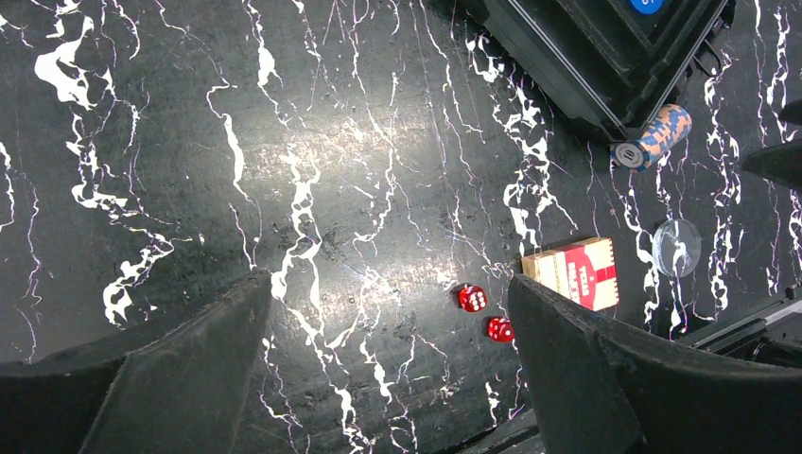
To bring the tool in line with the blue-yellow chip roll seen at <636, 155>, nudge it right.
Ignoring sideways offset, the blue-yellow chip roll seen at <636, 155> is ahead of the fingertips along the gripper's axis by 22.3 cm.
